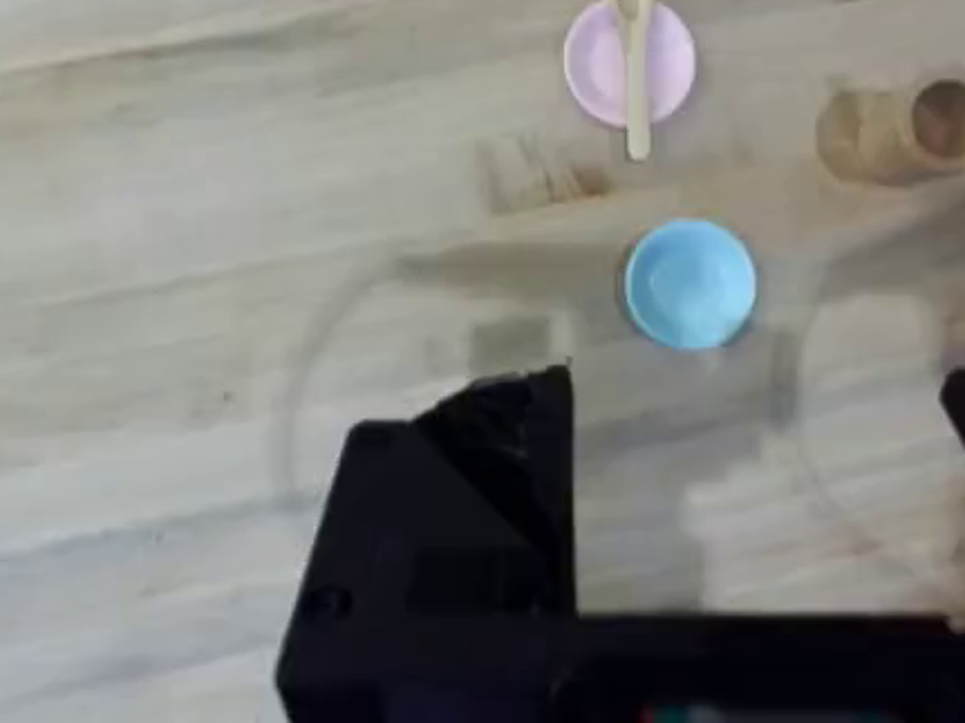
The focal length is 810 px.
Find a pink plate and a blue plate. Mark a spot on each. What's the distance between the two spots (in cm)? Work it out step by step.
Pink plate: at (594, 66), depth ≈ 48.7 cm
Blue plate: at (688, 278), depth ≈ 49.1 cm
Offset in the image plane ≈ 13.9 cm
Depth offset = 49.1 − 48.7 = 0.4 cm
Total distance = √(offset in the image plane² + depth offset²) = √(13.9² + 0.4²) = 13.9 cm
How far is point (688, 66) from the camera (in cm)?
48.4
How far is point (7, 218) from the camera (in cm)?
46.9
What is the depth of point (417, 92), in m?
0.484
